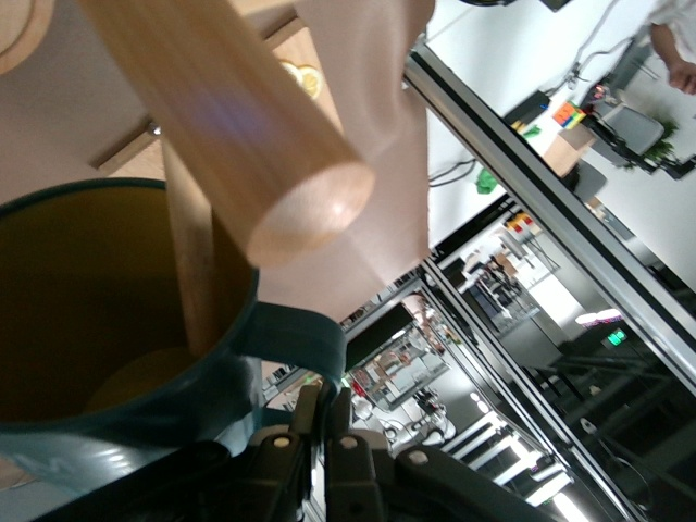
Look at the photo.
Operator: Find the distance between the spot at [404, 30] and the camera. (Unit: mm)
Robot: 493 mm.
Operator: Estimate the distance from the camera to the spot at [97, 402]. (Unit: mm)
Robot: 167 mm.
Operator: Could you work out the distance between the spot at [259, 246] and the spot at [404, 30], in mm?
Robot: 513 mm.
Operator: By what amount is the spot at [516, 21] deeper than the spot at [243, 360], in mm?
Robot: 556 mm.
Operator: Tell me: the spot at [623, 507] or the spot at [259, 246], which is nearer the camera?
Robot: The spot at [259, 246].
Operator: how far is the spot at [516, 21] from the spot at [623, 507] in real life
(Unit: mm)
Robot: 1528 mm.
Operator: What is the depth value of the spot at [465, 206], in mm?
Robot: 1482 mm.
